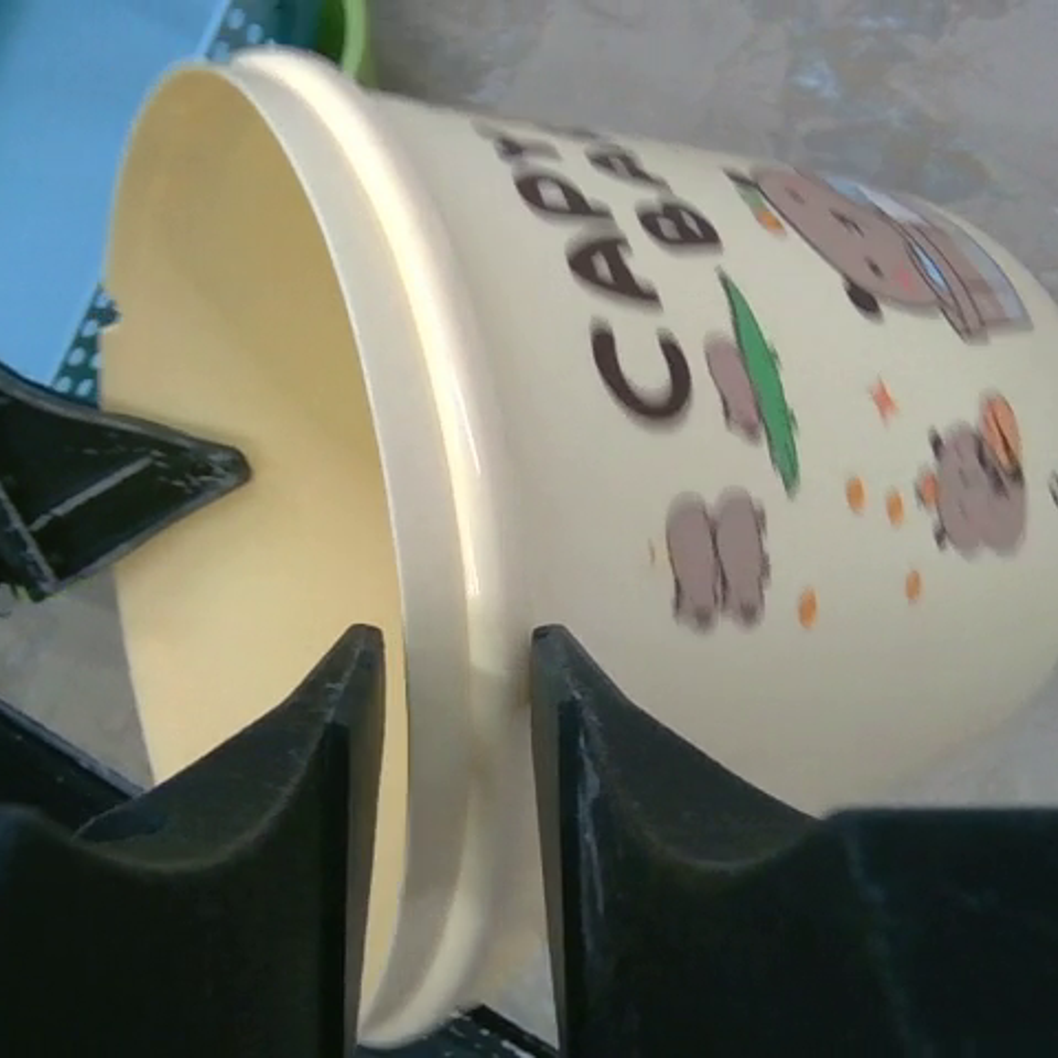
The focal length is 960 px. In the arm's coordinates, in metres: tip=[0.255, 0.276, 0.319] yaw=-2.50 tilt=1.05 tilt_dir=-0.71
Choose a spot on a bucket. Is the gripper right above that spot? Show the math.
Bucket: at (646, 395)
Where the gripper would land: (457, 642)
Offset right in the image ~ 0.026 m
Offset up in the image ~ 0.044 m
Image right, in the arm's axes = (cos(yaw), sin(yaw)) = (cos(-2.50), sin(-2.50)) = (-0.801, -0.598)
Image up, in the arm's axes = (-sin(yaw), cos(yaw)) = (0.598, -0.801)
Move = offset right * image right + offset up * image up = 0.026 * (-0.801, -0.598) + 0.044 * (0.598, -0.801) = (0.005, -0.051) m
Goal = tip + move = (0.255, 0.276) + (0.005, -0.051) = (0.260, 0.225) m
Length of the move = sqrt(0.005**2 + (-0.051)**2) = 0.051 m
Lined up (within 0.02 m)? 0.051 >= 0.02, so no
